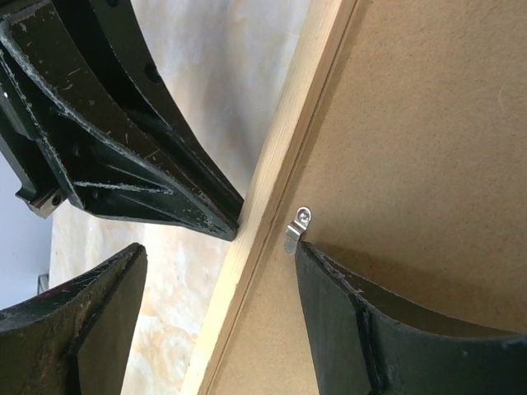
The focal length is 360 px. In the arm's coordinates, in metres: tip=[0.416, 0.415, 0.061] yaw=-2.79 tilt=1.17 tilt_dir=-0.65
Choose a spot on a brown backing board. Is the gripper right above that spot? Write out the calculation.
Brown backing board: at (435, 177)
Where the gripper would land: (262, 245)
Offset right in the picture: about 0.073 m
Offset up in the picture: about 0.027 m
Picture right, in the arm's axes = (cos(yaw), sin(yaw)) = (cos(-2.79), sin(-2.79)) = (-0.939, -0.344)
Picture up, in the arm's axes = (-sin(yaw), cos(yaw)) = (0.344, -0.939)
Move = offset right * picture right + offset up * picture up = 0.073 * (-0.939, -0.344) + 0.027 * (0.344, -0.939) = (-0.059, -0.050) m
Goal = tip + move = (0.416, 0.415) + (-0.059, -0.050) = (0.357, 0.365) m
Length of the move = sqrt((-0.059)^2 + (-0.050)^2) = 0.077 m
Lined up (within 0.02 m)? 0.077 >= 0.02, so no
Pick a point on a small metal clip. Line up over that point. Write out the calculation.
Small metal clip: at (296, 226)
Where the gripper would land: (262, 245)
Offset right in the picture: about 0.016 m
Offset up in the picture: about 0.009 m
Picture right, in the arm's axes = (cos(yaw), sin(yaw)) = (cos(-2.79), sin(-2.79)) = (-0.939, -0.344)
Picture up, in the arm's axes = (-sin(yaw), cos(yaw)) = (0.344, -0.939)
Move = offset right * picture right + offset up * picture up = 0.016 * (-0.939, -0.344) + 0.009 * (0.344, -0.939) = (-0.012, -0.014) m
Goal = tip + move = (0.416, 0.415) + (-0.012, -0.014) = (0.404, 0.401) m
Length of the move = sqrt((-0.012)^2 + (-0.014)^2) = 0.018 m
Lined up already (within 0.02 m)? 0.018 < 0.02, so yes
